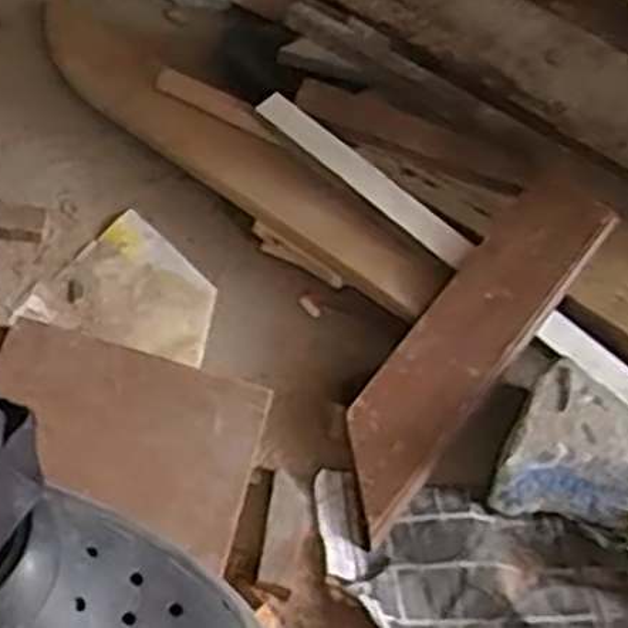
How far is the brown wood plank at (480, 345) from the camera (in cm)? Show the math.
Endpoints: (593, 198), (361, 511)
Physical span ~ 34.9 cm
Span in pixels = sqrt((593 - 361)**2 + (511 - 198)**2) = 390 px
Focal length ~ 990 px
Depth = focal length * physical span / span in pixels = 990 * 34.9 / 390 = 88.6 cm
